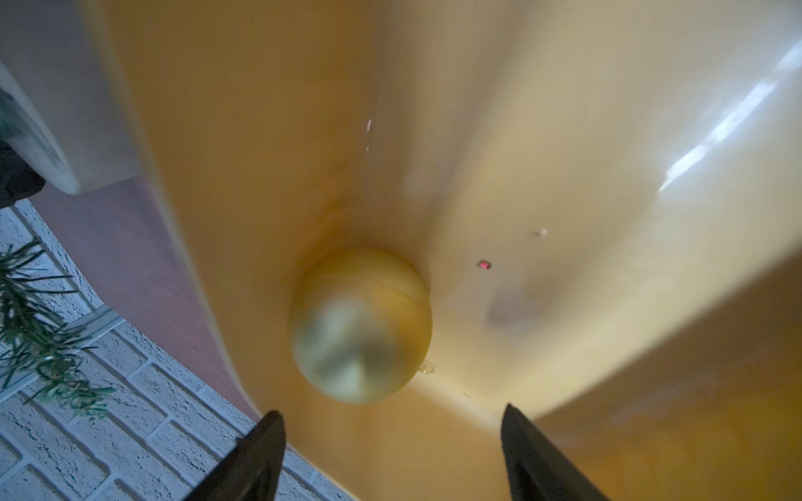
* **sideways alignment to the shiny gold ornament:** 1.3 cm left
* **camera range to the shiny gold ornament:** 10.3 cm
